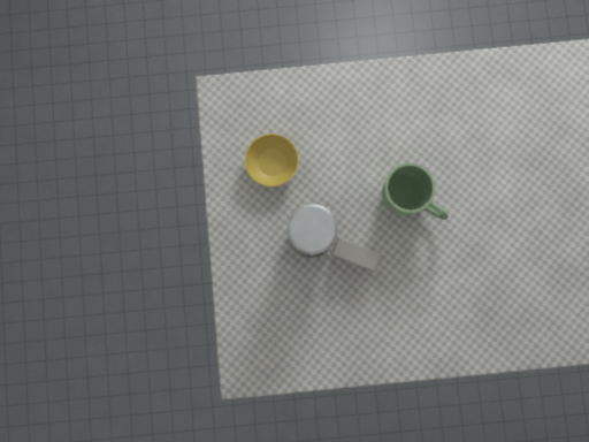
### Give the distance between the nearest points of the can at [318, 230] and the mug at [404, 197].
approx. 3.6 inches

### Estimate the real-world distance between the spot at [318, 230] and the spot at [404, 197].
approx. 7.6 inches

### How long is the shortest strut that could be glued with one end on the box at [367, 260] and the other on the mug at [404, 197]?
approx. 2.8 inches

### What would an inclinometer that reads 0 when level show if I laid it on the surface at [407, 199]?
approx. 0°

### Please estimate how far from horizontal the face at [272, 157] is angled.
approx. 0°

